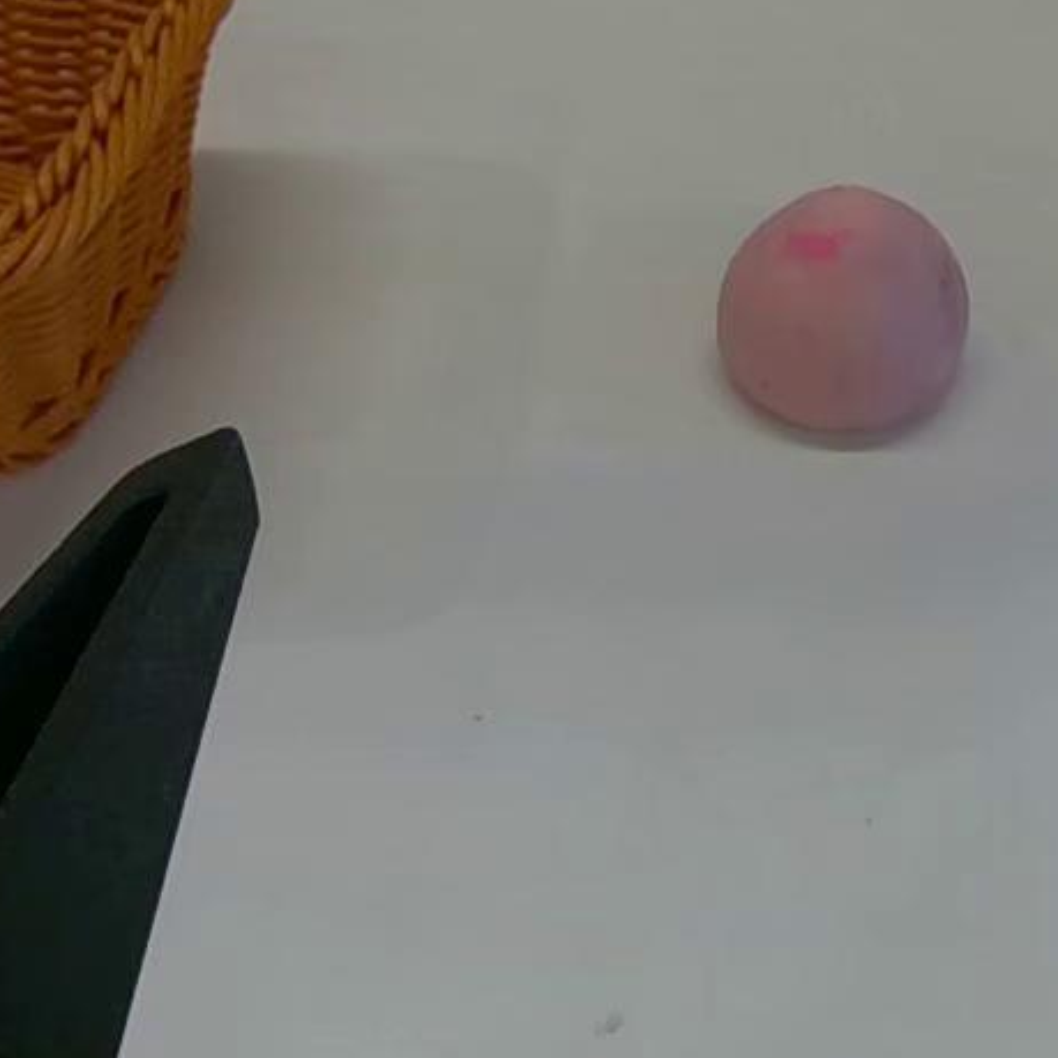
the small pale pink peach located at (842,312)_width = 6 centimetres
